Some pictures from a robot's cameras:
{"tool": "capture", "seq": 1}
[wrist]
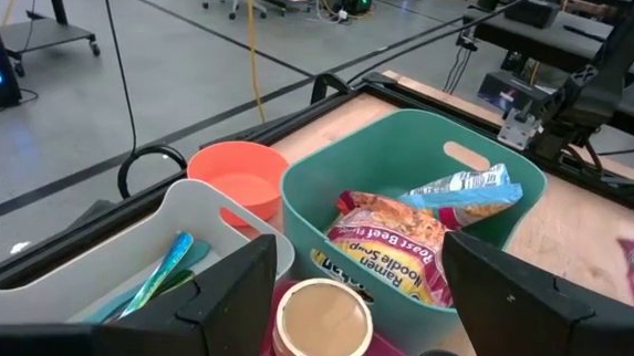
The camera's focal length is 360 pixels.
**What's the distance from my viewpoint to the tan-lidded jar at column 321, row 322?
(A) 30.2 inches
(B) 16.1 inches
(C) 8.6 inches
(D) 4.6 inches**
(C) 8.6 inches

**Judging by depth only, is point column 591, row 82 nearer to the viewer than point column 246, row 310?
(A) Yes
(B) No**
(B) No

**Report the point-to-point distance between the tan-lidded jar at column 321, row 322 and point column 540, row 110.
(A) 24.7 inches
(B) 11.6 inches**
(A) 24.7 inches

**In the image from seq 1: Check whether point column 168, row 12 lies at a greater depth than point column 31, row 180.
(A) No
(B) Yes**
(B) Yes

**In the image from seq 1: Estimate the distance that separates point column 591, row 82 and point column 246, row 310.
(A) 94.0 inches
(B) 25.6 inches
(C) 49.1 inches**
(B) 25.6 inches

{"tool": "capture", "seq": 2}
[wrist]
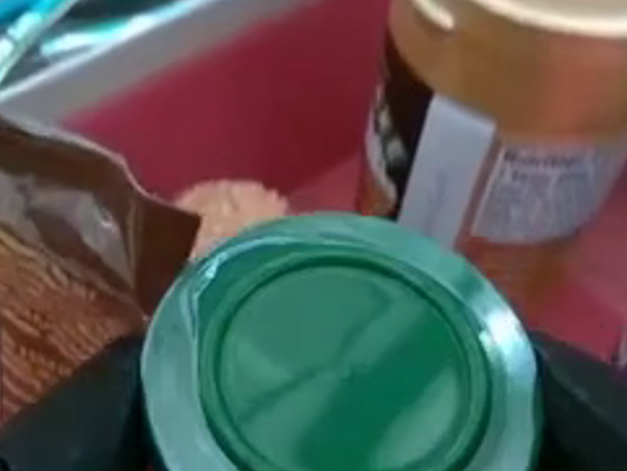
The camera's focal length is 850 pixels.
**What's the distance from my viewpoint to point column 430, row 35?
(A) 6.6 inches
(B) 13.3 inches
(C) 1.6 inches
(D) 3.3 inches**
(A) 6.6 inches

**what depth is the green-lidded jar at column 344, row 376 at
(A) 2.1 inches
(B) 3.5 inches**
(B) 3.5 inches

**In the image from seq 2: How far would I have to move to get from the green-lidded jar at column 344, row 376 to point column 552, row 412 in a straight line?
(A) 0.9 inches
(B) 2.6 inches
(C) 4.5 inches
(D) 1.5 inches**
(A) 0.9 inches

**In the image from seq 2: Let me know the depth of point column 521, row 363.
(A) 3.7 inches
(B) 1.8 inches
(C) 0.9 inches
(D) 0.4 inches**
(A) 3.7 inches

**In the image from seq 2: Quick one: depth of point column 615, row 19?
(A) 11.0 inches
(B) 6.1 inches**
(B) 6.1 inches

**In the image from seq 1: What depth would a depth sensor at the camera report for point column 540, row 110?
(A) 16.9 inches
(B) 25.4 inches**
(B) 25.4 inches

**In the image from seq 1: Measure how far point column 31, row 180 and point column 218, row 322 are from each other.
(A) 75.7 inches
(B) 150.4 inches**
(A) 75.7 inches

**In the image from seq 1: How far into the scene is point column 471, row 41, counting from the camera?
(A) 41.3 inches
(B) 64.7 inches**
(A) 41.3 inches

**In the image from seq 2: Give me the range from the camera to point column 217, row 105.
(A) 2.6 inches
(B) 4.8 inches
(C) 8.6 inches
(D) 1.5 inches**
(C) 8.6 inches

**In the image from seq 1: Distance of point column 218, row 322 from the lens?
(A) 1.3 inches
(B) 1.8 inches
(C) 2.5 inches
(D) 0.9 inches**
(C) 2.5 inches

